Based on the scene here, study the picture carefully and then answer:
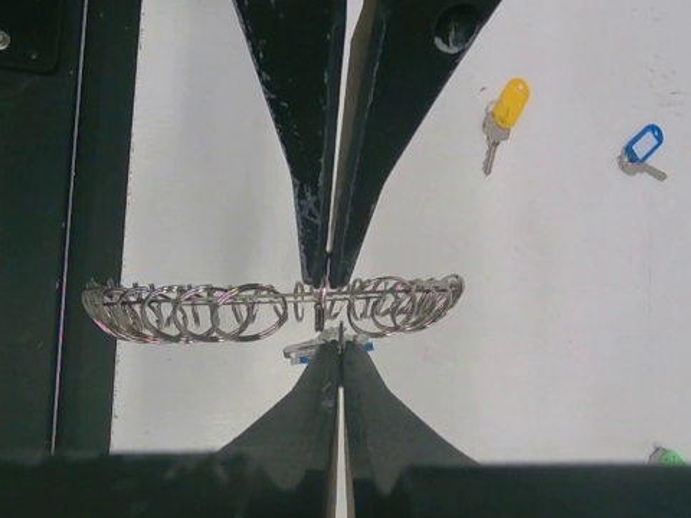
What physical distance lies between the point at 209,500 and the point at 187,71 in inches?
16.55

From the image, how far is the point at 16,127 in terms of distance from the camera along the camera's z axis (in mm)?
370

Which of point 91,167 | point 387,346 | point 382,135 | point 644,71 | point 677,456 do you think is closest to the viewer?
point 382,135

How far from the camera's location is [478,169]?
0.467m

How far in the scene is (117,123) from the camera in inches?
15.49

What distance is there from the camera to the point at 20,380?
0.355 meters

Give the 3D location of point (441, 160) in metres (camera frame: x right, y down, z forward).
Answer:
(0.077, -0.079, 0.458)

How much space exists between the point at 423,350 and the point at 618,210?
225 millimetres

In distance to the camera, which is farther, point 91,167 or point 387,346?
point 387,346

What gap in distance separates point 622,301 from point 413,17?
467 mm

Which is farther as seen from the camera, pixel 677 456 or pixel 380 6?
pixel 677 456

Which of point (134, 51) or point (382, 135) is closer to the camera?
point (382, 135)

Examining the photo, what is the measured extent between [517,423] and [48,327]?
1.175ft

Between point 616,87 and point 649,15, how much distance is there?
3.32 inches

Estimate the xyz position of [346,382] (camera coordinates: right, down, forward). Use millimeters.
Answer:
(0, 25, 113)

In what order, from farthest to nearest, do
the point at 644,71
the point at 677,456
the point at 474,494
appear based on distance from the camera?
the point at 644,71
the point at 677,456
the point at 474,494

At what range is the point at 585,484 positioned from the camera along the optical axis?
0.104ft

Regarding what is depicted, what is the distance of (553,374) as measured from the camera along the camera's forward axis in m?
0.466

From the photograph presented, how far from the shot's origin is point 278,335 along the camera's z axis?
40.6cm

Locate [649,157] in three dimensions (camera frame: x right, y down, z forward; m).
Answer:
(0.278, -0.092, 0.516)

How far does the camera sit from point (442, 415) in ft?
1.426

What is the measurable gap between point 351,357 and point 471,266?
341mm

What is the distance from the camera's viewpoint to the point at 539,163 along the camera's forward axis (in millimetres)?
484
